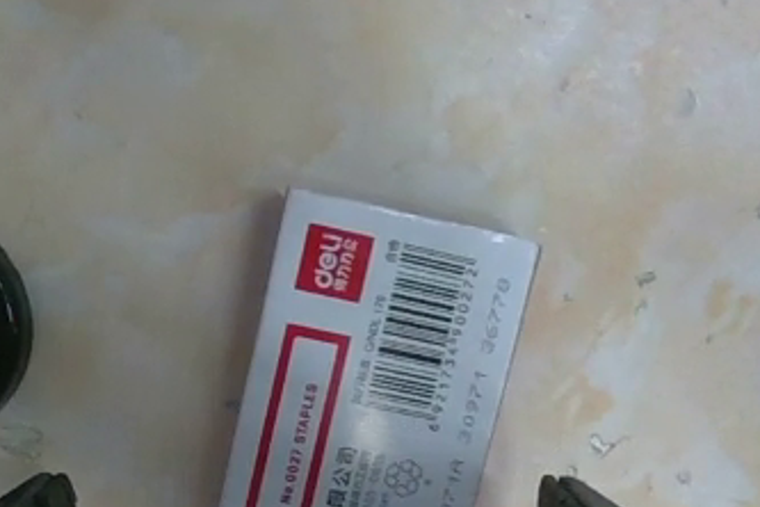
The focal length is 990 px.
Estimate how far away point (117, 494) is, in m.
0.16
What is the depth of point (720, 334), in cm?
16.4
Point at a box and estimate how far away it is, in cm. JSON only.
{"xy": [398, 291], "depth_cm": 14.7}
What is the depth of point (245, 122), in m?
0.15
